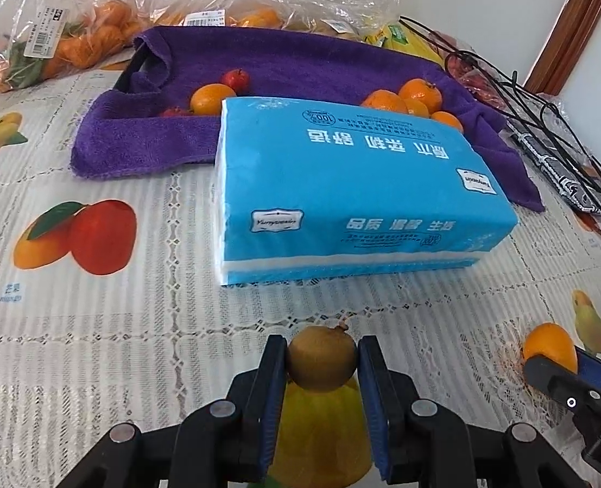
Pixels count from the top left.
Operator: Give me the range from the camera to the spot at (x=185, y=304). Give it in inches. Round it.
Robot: 6 in or so.
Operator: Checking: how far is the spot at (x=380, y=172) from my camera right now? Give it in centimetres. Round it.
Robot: About 14 cm from the camera.
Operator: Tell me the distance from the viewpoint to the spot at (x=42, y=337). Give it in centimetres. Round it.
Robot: Approximately 12 cm.
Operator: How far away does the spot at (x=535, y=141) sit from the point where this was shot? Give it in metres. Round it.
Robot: Maybe 0.33 m.
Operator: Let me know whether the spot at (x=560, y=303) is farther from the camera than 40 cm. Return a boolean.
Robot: false
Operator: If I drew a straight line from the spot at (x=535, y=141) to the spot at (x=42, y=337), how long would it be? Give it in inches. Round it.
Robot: Close to 20 in.
